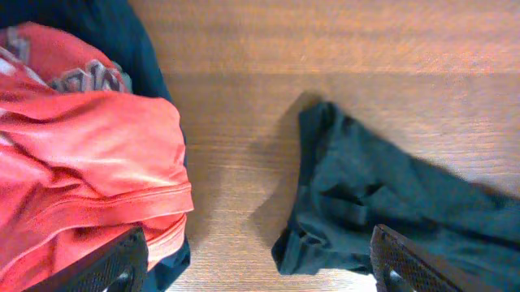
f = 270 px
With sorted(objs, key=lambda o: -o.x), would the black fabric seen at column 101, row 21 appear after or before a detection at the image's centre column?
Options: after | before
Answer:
after
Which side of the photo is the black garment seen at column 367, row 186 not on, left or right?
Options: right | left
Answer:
left
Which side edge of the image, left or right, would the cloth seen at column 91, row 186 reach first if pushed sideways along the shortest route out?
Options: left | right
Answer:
left
